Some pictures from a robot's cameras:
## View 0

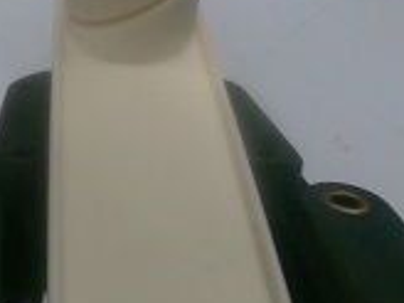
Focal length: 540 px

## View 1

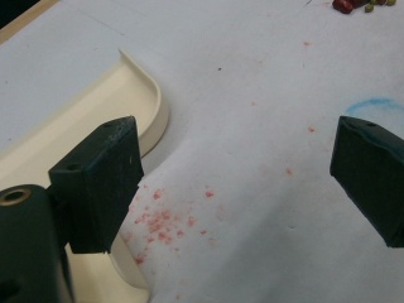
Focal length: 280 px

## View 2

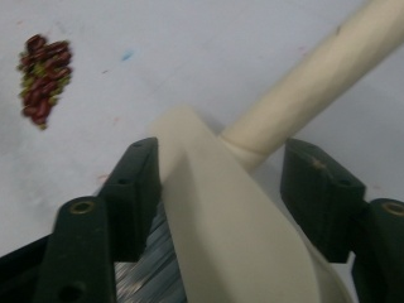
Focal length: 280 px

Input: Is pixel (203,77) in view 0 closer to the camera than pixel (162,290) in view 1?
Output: Yep.
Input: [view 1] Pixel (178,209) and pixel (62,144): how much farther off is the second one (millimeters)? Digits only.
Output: 56
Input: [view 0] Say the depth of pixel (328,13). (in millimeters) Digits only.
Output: 373
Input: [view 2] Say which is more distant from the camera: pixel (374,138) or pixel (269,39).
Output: pixel (269,39)
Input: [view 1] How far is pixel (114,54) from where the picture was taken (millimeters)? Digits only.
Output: 255
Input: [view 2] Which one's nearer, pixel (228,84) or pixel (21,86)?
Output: pixel (228,84)
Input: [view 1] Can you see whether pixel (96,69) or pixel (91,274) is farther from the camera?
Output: pixel (96,69)
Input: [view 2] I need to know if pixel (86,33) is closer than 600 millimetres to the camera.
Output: Yep.
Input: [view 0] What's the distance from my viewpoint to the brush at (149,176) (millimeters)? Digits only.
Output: 80
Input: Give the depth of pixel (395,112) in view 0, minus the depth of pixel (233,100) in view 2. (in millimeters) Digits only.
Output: 134
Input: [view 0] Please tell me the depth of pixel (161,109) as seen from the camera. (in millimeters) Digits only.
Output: 88
